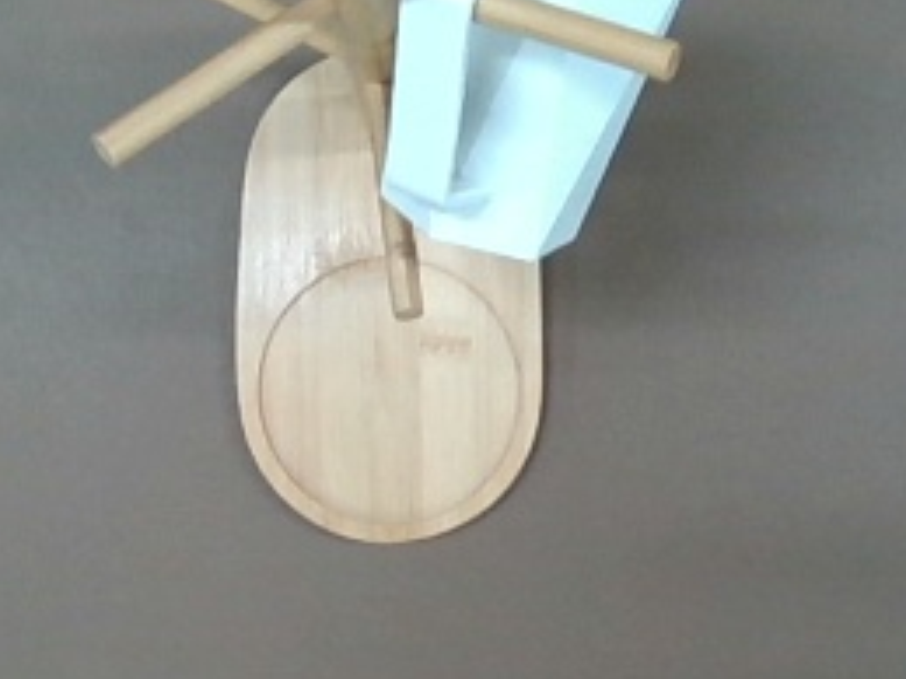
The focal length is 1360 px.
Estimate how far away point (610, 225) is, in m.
0.611
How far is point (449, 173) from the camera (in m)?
0.381
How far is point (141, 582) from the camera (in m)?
0.634
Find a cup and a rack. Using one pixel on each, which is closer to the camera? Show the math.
Cup: pixel (519, 85), depth ≈ 37.3 cm
Rack: pixel (386, 386), depth ≈ 61.0 cm
Comparison: 37.3 < 61.0
Answer: cup
